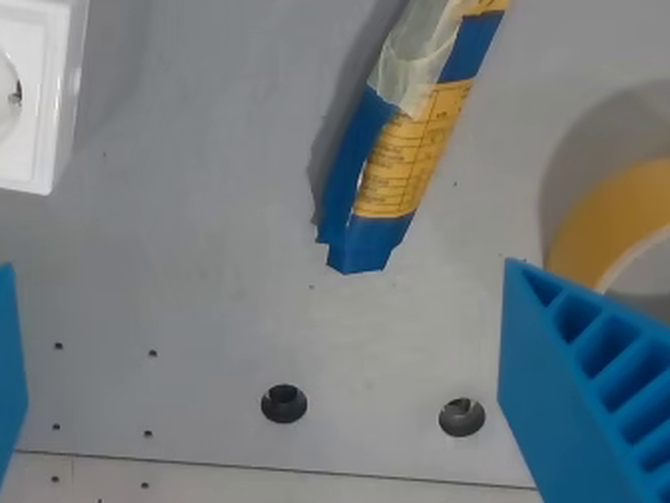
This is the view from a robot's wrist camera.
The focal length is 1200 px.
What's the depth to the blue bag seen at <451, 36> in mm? about 381 mm
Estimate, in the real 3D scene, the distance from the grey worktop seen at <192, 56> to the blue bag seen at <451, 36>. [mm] about 90 mm
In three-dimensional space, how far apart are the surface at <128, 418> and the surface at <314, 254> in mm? about 101 mm
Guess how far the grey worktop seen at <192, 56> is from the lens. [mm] about 412 mm
